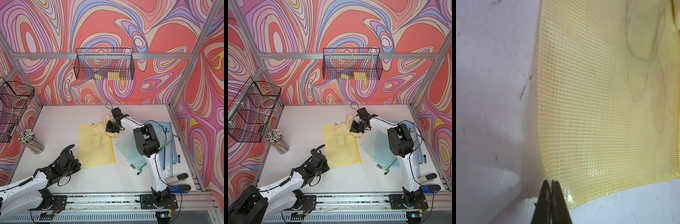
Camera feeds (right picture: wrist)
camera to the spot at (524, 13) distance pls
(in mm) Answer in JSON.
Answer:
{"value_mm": 88}
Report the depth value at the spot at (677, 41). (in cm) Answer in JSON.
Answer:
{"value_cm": 22.8}
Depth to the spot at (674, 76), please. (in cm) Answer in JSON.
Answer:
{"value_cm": 22.1}
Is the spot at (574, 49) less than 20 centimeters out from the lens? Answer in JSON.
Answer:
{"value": true}
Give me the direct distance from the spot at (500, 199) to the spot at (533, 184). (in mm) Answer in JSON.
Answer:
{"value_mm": 23}
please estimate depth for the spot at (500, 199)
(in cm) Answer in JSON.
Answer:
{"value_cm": 8.7}
